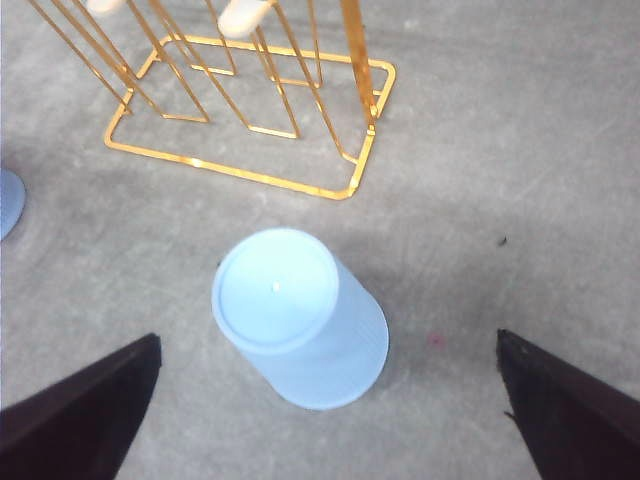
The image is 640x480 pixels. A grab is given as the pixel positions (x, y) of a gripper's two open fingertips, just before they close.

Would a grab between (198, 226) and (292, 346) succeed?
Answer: No

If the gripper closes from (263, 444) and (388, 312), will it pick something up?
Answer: No

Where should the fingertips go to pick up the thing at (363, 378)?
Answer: [[241, 377], [362, 260]]

